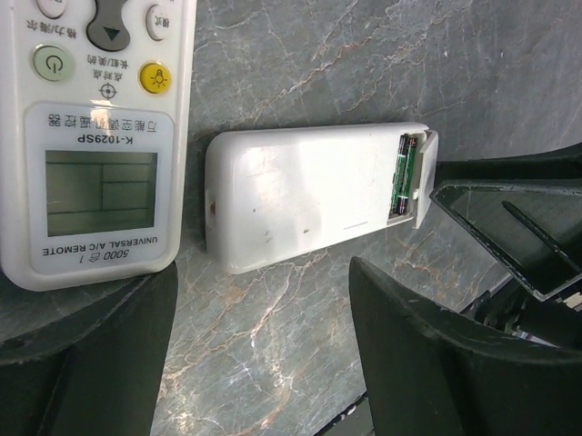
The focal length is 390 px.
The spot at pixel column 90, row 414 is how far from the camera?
0.07 metres
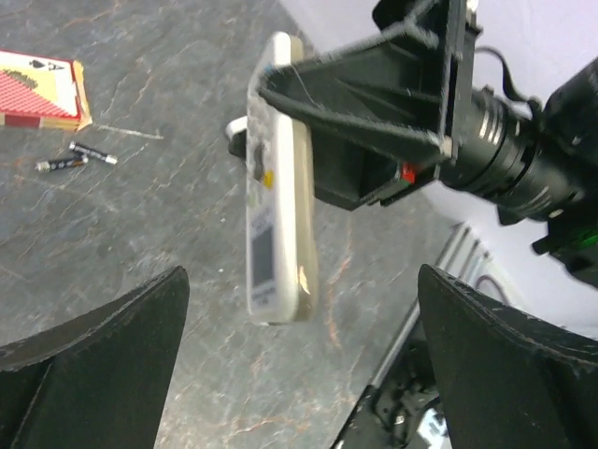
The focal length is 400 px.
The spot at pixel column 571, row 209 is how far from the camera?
0.24 metres
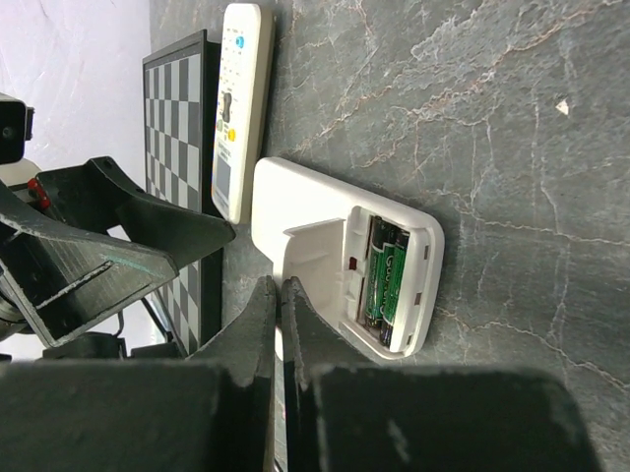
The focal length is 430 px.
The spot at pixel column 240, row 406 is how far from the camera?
0.04 metres
